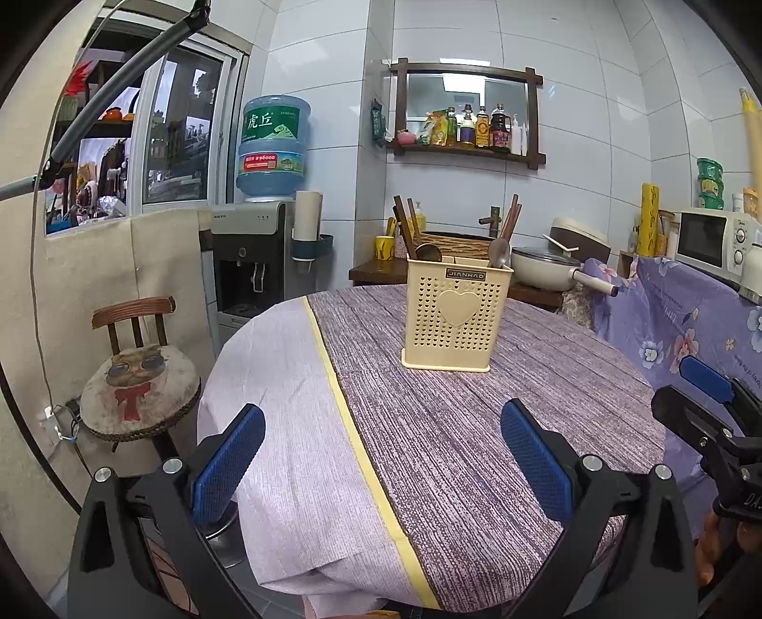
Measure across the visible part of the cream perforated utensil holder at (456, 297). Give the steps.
True span ≈ 13.1 cm
Edges: (406, 310), (501, 316)
Span in pixels = √((501 - 406)² + (316 - 310)²) = 95 px
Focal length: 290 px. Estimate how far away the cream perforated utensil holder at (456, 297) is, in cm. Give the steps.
Distance from the camera = focal length · true span / span in pixels = 290 · 13.1 / 95 = 40.0 cm
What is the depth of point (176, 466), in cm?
6.0
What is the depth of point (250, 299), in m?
0.995
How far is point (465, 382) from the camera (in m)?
0.381
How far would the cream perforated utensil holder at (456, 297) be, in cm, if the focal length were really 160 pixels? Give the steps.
Distance from the camera = focal length · true span / span in pixels = 160 · 13.1 / 95 = 22.1 cm
